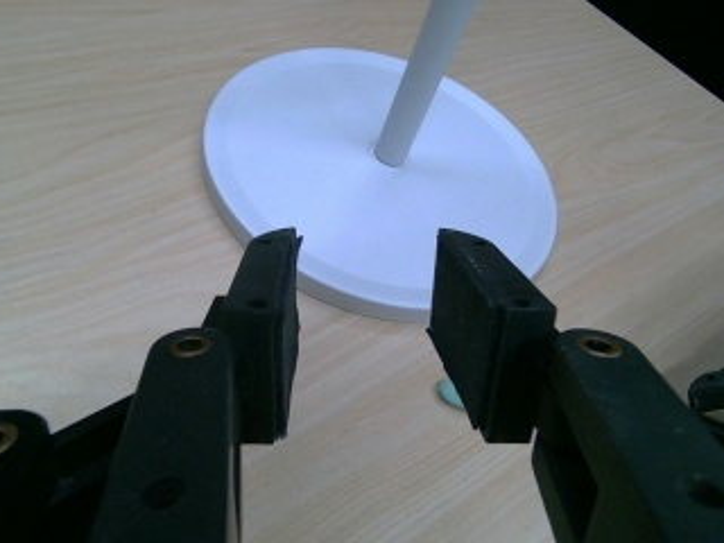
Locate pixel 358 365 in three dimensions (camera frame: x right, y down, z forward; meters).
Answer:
(-0.002, 0.041, 0.216)

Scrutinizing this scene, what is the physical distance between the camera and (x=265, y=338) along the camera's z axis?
0.079m

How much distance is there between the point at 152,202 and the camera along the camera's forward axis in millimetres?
236

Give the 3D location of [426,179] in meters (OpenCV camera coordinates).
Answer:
(0.036, -0.052, 0.284)

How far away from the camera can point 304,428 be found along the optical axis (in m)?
0.193

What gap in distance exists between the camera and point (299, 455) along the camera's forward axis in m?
0.187

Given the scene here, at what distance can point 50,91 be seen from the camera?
0.260m

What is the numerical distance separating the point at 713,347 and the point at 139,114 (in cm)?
34.7

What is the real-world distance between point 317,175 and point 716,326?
24.5 centimetres

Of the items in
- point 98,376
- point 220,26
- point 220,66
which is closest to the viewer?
point 98,376

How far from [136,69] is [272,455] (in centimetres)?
24.2

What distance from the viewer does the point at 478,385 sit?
8.8 centimetres

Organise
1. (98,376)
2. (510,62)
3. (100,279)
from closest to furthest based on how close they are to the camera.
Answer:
(98,376) < (100,279) < (510,62)

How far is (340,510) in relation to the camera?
0.180 m

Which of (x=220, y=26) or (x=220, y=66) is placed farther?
(x=220, y=26)

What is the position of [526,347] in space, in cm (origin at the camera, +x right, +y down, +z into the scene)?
(2.7, 1.2, 8.2)

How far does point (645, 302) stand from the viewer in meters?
0.290

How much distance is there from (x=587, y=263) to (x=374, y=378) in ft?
0.520

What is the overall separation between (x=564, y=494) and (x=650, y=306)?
25.5 centimetres

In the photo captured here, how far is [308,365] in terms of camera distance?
0.686ft

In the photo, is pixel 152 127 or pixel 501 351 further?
pixel 152 127

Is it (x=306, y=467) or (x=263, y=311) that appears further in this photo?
(x=306, y=467)
